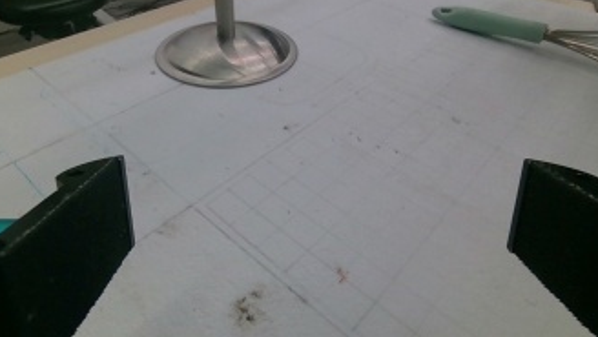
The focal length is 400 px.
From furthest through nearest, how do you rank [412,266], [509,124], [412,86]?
1. [412,86]
2. [509,124]
3. [412,266]

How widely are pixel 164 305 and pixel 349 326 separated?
3.78 inches

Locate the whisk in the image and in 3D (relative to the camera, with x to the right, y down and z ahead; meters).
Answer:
(535, 33), at (0.264, -0.152, 0.447)

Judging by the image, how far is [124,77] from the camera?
37.2cm

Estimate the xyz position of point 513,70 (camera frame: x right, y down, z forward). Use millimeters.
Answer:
(230, -106, 430)

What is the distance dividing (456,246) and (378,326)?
0.078 metres

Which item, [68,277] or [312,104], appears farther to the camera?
[312,104]

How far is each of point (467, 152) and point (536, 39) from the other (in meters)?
0.229

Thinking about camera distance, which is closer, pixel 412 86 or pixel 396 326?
pixel 396 326

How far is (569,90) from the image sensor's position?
40.5 cm

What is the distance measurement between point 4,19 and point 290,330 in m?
1.180

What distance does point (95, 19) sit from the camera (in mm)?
1121

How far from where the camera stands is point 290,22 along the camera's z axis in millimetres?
487

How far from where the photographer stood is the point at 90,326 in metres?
0.195

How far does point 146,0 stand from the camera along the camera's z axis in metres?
2.043

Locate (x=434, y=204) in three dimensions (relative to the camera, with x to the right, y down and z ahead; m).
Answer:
(0.092, 0.025, 0.275)

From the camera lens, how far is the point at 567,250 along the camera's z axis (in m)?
0.081

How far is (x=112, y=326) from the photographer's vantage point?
19.6 centimetres
